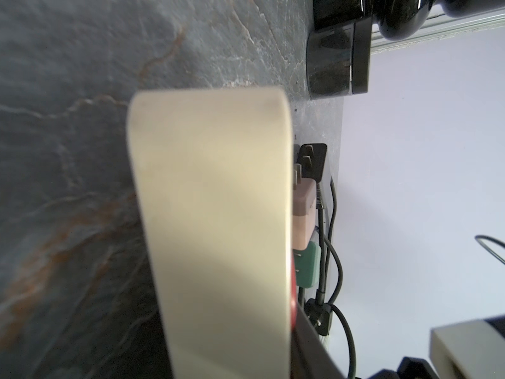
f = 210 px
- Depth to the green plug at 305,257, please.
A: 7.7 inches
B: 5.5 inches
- A
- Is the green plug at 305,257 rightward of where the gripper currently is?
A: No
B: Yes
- B
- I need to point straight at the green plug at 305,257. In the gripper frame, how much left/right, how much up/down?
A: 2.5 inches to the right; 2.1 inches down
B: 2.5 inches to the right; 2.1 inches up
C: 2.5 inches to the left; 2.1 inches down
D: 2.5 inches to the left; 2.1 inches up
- A
